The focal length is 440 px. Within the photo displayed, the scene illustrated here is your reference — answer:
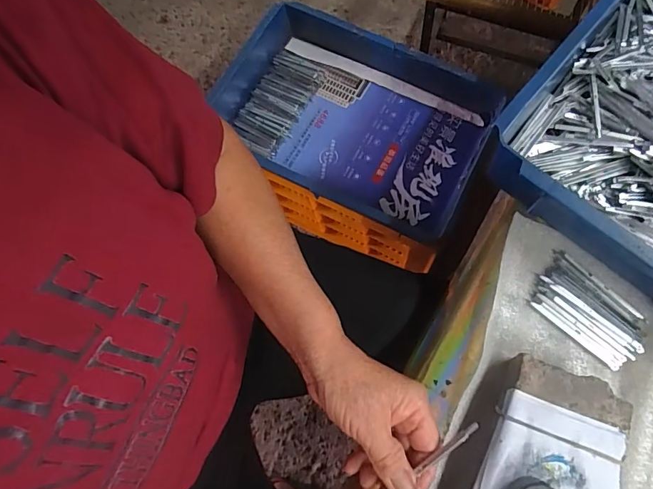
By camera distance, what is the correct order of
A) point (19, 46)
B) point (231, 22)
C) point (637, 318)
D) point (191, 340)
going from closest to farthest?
point (19, 46), point (191, 340), point (637, 318), point (231, 22)

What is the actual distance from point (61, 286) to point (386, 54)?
0.617 meters

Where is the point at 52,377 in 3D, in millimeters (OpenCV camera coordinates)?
(-125, 61, 228)

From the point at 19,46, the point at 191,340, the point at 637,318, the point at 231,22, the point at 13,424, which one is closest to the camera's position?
the point at 19,46

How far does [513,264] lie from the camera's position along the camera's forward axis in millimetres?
381

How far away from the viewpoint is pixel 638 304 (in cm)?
35.8

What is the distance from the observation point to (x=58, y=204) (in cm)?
20.6

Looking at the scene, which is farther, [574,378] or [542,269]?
[542,269]

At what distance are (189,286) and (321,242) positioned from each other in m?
0.231

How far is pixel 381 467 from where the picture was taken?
29.3 cm

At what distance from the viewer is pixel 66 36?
0.210 metres

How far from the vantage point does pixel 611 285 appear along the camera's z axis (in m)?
0.365

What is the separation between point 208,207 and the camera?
0.328m

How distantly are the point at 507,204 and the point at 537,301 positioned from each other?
99 mm

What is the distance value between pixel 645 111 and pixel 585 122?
52 mm

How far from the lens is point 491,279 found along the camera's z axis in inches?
15.38

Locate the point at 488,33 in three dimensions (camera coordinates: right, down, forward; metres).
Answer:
(0.404, -0.525, 1.012)

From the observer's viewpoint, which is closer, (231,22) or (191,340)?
(191,340)

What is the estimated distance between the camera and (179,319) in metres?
0.283

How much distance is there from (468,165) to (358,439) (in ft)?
1.646

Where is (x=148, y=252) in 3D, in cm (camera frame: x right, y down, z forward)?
(-9.5, 0.4, 25.7)

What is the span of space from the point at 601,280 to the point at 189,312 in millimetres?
341

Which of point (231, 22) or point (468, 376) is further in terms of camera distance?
point (231, 22)
